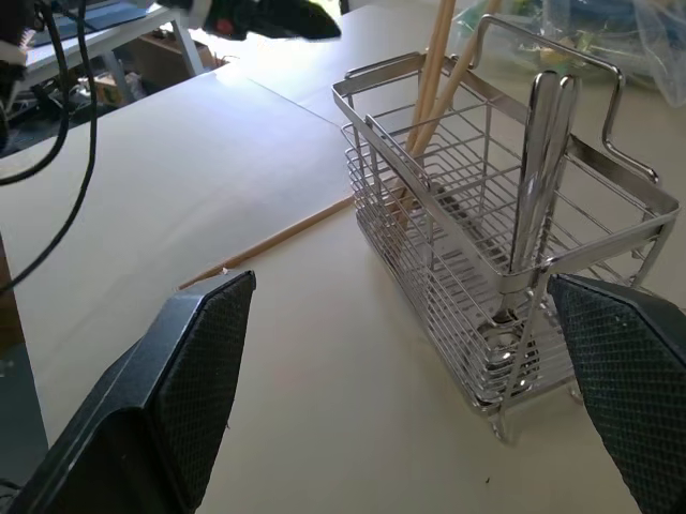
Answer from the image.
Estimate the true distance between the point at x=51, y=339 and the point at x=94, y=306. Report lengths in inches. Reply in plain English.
The estimated distance from the point at x=94, y=306 to the point at x=51, y=339 is 1.7 in.
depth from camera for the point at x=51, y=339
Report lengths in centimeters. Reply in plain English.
From the viewpoint of this photo, the point at x=51, y=339 is 36.4 cm away.
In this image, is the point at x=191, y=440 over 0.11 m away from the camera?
no
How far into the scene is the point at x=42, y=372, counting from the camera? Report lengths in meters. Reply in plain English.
In camera coordinates, the point at x=42, y=372 has a depth of 0.343 m.
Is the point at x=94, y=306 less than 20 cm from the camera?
no
